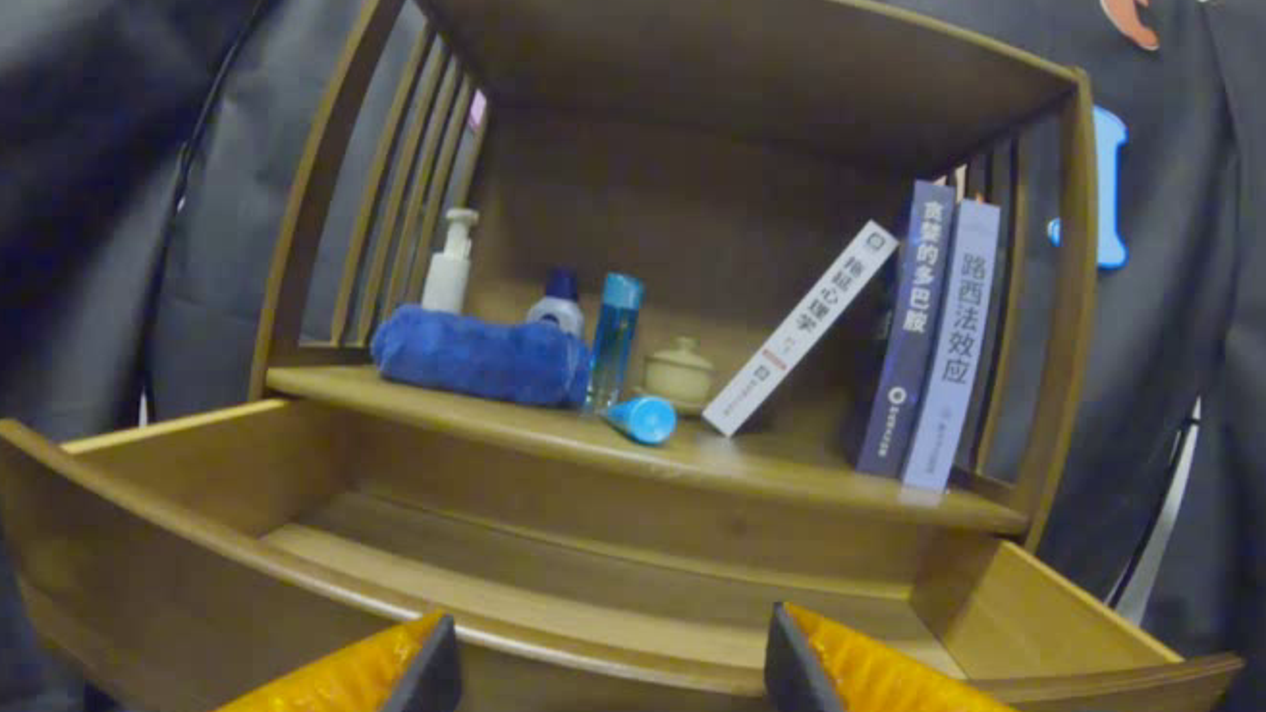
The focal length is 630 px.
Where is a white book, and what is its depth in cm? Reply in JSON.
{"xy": [852, 271], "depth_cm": 51.6}
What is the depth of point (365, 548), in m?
0.39
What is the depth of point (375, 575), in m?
0.35
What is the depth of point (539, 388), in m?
0.48
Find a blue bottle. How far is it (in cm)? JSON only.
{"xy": [620, 294], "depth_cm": 61.9}
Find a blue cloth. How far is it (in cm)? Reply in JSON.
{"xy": [448, 352], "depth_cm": 45.1}
